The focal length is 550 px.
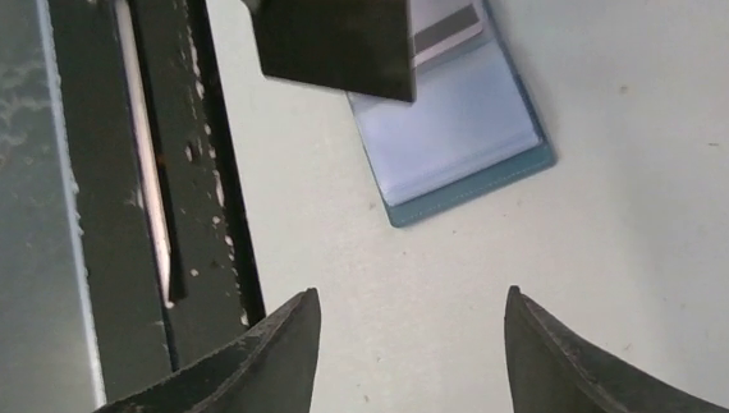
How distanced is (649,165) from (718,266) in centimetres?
6.5

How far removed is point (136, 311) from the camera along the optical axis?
1.290 ft

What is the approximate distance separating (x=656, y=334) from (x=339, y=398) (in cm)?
18.9

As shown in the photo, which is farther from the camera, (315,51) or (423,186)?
(423,186)

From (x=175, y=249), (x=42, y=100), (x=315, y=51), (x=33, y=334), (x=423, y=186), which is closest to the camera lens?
(x=315, y=51)

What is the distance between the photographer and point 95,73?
438 mm

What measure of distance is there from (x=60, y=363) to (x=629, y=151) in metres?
0.410

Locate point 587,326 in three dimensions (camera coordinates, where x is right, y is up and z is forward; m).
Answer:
(0.124, -0.067, 0.293)

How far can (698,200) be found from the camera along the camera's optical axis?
0.282 meters

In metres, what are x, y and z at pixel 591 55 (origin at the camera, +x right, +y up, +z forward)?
(0.132, 0.088, 0.314)

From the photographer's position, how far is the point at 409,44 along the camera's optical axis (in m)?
0.191

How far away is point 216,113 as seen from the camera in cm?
40.3

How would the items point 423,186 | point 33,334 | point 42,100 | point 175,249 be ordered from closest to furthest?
point 423,186, point 175,249, point 33,334, point 42,100

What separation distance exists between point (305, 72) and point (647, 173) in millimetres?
195

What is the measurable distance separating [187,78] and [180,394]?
0.363 metres

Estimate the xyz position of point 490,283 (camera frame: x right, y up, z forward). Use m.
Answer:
(0.074, -0.045, 0.315)

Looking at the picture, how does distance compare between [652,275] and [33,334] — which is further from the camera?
[33,334]

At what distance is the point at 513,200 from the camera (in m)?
0.318

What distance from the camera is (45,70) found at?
1.495 feet

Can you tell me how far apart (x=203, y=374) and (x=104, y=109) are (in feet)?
1.276

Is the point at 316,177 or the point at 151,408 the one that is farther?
the point at 316,177

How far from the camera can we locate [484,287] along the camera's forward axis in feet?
1.037

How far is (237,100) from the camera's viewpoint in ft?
1.299
